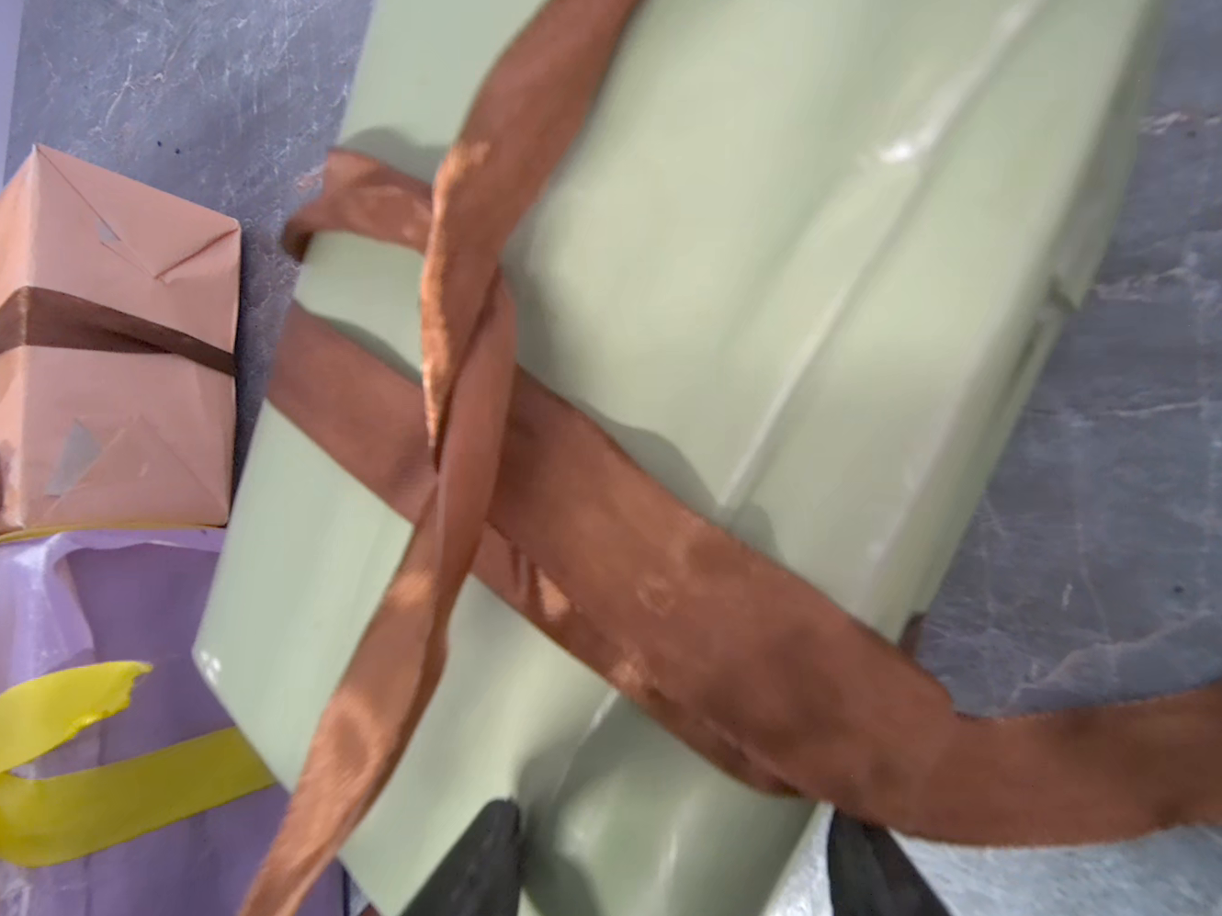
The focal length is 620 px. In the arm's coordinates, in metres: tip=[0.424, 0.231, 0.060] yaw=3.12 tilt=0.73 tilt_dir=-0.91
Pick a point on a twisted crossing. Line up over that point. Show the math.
Twisted crossing: pixel (465, 335)
Where the gripper would land: (674, 841)
Error right in the image ≈ -0.018 m
Error up in the image ≈ 0.070 m
Image right, in the arm's axes = (cos(yaw), sin(yaw)) = (cos(3.12), sin(3.12)) = (-1.000, 0.022)
Image up, in the arm's axes = (-sin(yaw), cos(yaw)) = (-0.022, -1.000)
Move = error right * image right + error up * image up = -0.018 * (-1.000, 0.022) + 0.070 * (-0.022, -1.000) = (0.016, -0.070) m
New position = tip + move = (0.424, 0.231) + (0.016, -0.070) = (0.440, 0.161) m
Distance to move = sqrt(0.016^2 + (-0.070)^2) = 0.072 m
Lined up already (within 0.02 m)? 0.072 >= 0.02, so no
